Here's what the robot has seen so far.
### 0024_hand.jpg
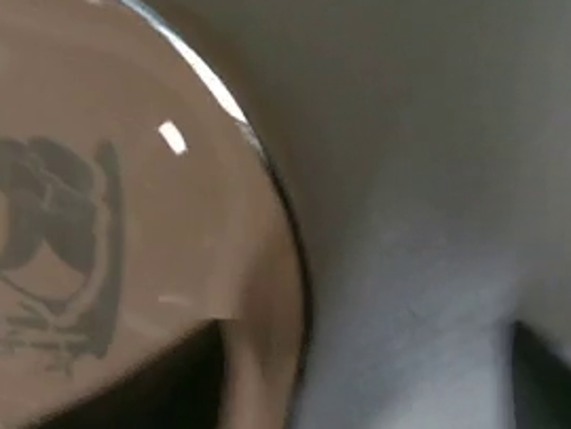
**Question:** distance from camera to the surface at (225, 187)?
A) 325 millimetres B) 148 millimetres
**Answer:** B

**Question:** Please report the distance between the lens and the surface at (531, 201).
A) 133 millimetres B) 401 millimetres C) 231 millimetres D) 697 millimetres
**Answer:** A

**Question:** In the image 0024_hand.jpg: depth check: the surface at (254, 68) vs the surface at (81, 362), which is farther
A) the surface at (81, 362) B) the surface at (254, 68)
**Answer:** A

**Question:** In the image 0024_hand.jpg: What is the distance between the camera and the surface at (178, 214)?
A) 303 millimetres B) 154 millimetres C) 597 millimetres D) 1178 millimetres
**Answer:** B

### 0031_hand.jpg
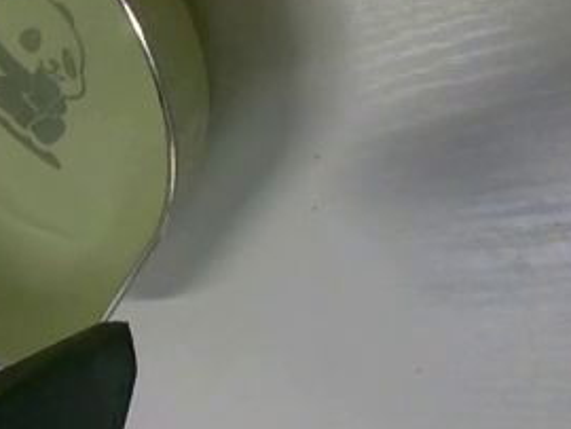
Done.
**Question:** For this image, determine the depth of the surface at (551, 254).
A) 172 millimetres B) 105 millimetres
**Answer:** A

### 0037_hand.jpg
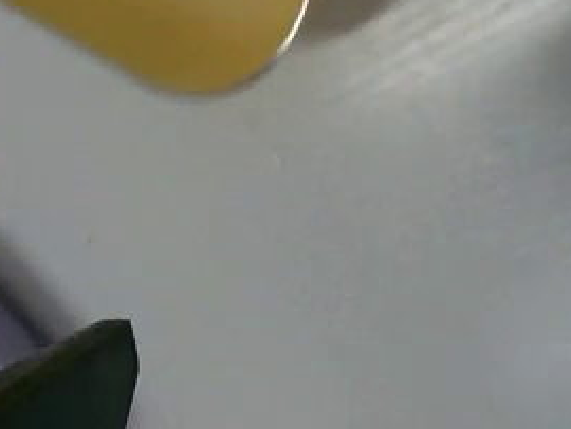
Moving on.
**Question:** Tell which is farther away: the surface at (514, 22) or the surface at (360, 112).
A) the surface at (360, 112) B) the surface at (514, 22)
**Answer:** A

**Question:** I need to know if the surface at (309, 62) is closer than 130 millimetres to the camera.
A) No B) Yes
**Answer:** A

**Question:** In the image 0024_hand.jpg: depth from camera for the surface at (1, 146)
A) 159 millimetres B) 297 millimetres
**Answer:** A

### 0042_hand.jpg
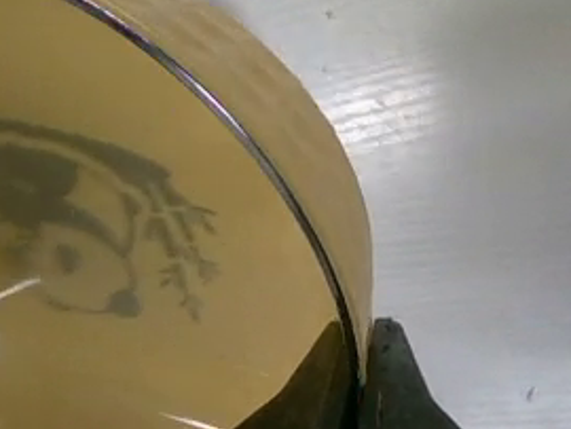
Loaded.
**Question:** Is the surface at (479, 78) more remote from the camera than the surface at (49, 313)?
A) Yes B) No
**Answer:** A

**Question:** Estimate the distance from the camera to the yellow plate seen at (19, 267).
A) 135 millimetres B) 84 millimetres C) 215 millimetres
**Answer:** C

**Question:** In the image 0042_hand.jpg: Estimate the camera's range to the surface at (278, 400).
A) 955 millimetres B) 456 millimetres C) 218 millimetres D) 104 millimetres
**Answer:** D

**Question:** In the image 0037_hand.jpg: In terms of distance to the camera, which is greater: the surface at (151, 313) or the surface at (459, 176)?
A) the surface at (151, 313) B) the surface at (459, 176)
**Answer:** A

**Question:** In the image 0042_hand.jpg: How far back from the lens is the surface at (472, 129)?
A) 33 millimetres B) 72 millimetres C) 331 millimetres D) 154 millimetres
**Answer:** C

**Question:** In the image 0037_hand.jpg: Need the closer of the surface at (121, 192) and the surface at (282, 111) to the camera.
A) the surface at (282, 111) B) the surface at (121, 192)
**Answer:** A

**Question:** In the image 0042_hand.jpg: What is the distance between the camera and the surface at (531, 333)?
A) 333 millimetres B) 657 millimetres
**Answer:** A

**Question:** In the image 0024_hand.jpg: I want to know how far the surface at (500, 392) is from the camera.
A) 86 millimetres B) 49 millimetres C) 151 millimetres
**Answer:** C

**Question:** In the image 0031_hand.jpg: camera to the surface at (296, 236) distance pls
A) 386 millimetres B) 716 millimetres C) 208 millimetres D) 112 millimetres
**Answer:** C

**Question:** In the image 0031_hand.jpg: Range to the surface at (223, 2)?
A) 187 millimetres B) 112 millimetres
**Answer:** A

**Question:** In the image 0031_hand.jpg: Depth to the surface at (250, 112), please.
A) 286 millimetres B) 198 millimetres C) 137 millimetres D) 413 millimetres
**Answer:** B

